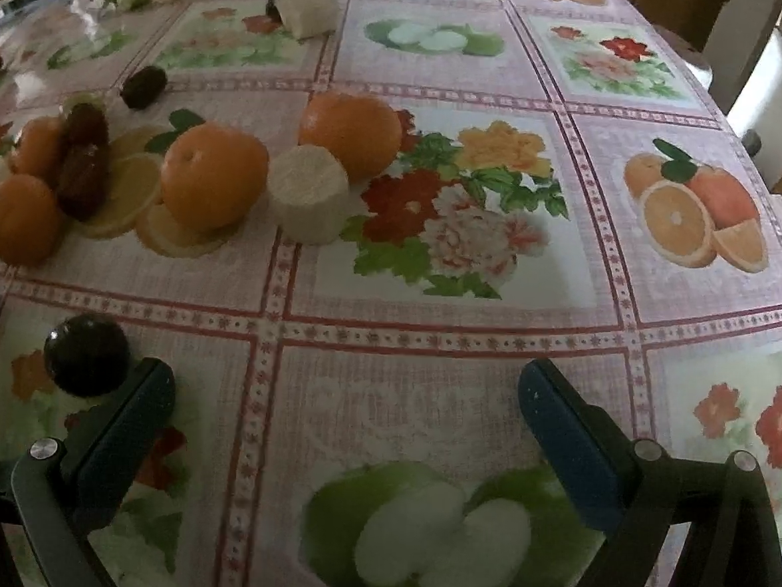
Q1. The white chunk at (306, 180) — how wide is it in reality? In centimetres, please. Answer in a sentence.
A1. The width across the white chunk at (306, 180) works out to 2.4cm.

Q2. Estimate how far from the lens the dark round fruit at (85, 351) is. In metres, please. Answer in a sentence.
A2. Seen from the camera, the dark round fruit at (85, 351) lies at a depth of 0.098m.

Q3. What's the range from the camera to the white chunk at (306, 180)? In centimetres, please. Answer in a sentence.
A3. The white chunk at (306, 180) has a depth from the camera of 12.1cm.

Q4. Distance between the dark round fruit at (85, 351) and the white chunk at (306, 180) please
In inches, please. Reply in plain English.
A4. Straight-line distance, the dark round fruit at (85, 351) to the white chunk at (306, 180): 3.3in.

